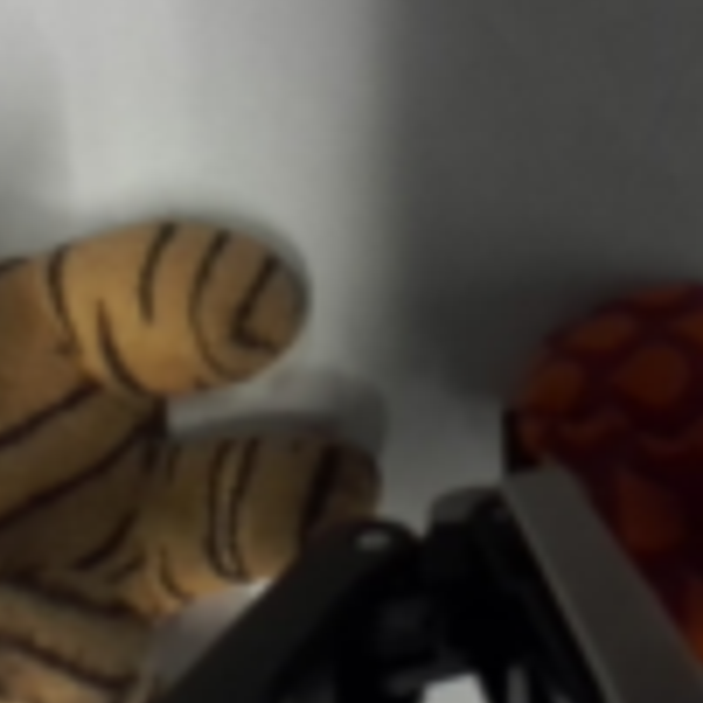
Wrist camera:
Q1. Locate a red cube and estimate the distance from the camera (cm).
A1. There isn't a red cube in this view.

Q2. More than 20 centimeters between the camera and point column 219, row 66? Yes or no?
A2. No.

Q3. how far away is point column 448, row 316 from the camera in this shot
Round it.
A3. 16 centimeters.

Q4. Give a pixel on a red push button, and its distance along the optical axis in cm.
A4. I can't find the red push button in this picture.

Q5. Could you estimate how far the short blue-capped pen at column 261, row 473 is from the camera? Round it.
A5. I can't spot any short blue-capped pen.

